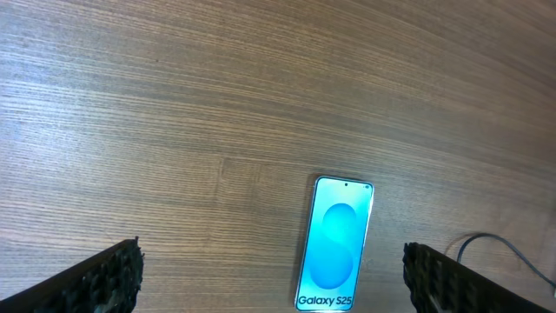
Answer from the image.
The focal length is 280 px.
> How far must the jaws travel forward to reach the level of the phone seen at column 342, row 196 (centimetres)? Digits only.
18.4
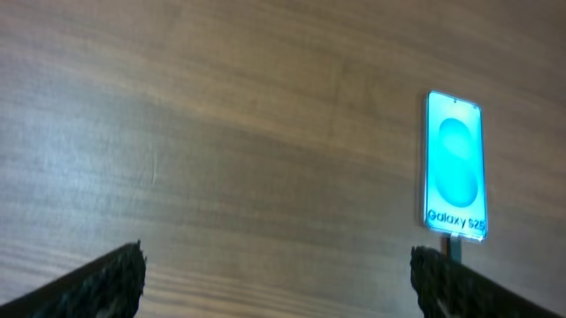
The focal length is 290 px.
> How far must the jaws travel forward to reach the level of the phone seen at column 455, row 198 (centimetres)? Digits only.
16.3
